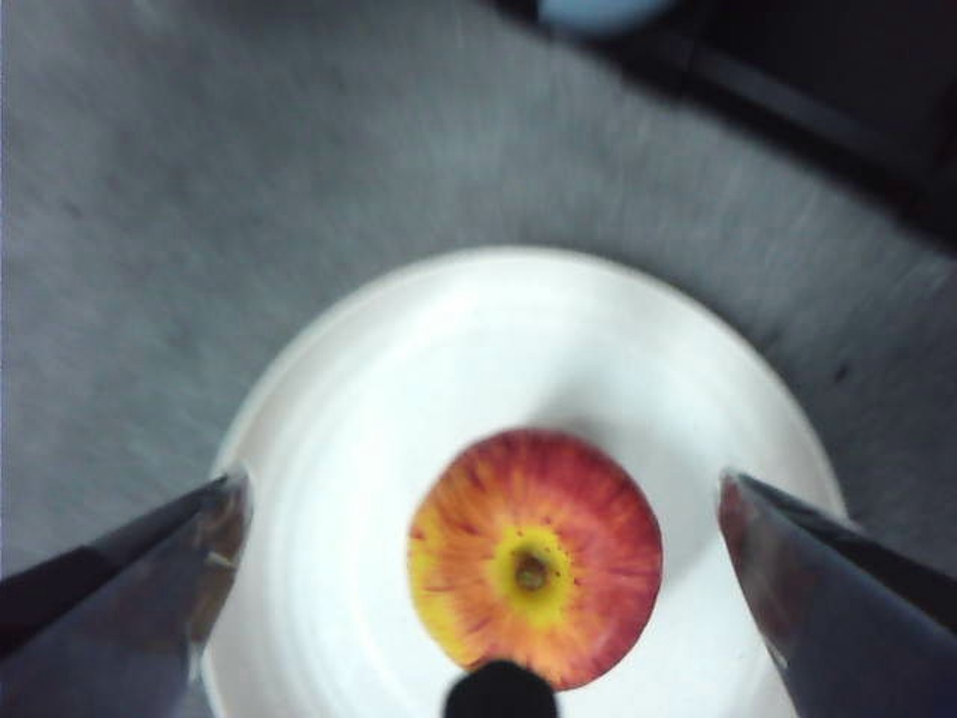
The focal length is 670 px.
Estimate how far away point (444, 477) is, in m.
0.182
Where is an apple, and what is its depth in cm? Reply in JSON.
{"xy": [536, 537], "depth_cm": 16.9}
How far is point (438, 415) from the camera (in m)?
0.243
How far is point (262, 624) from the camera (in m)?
0.226
